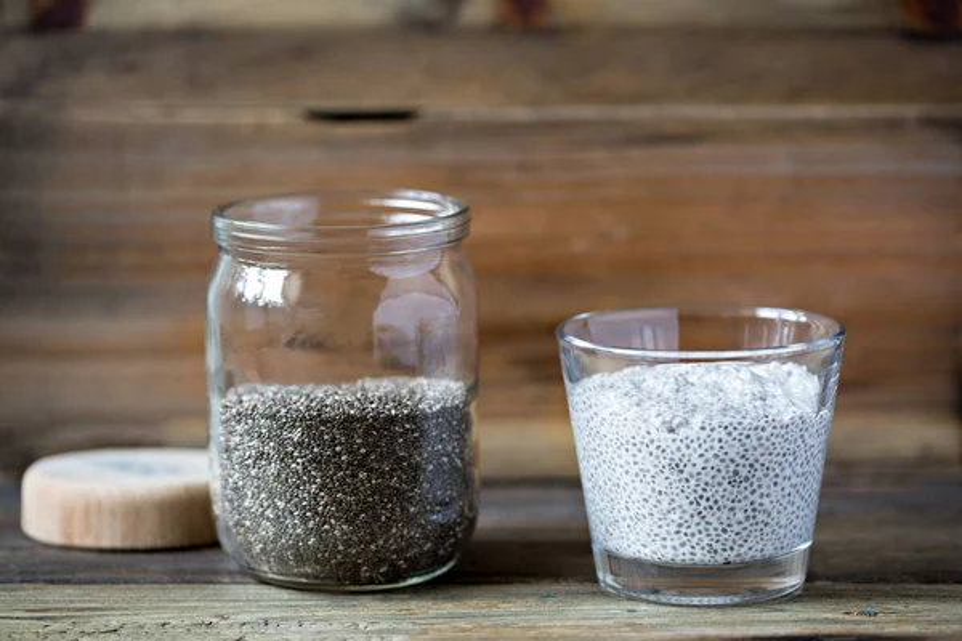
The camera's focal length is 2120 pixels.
Set the gripper width for the dry chia seed in jar near (347, 478): how wide is it, in centimetres? Answer in a sentence.

Width-wise, the dry chia seed in jar near (347, 478) comes in at 7.9 cm.

From this photo, how wide is the drinking glass near (703, 444), in centimetres? Answer in a sentence.

The drinking glass near (703, 444) is approximately 8.9 cm in width.

How far does the glass jar near (342, 387) extend at its longest, in centimetres? Answer in a sentence.

The estimate for the length of the glass jar near (342, 387) is 12.6 cm.

The glass rim near (709, 353) — real length, in centimetres? Answer in a sentence.

Lengthwise, the glass rim near (709, 353) comes in at around 8.9 cm.

What's the actual width across the glass jar near (342, 387), in centimetres? Answer in a sentence.

The width of the glass jar near (342, 387) is 8.4 cm.

Depth reading at the drinking glass near (703, 444), in centimetres? Answer in a sentence.

Measured from the camera, the drinking glass near (703, 444) is 62.5 cm away.

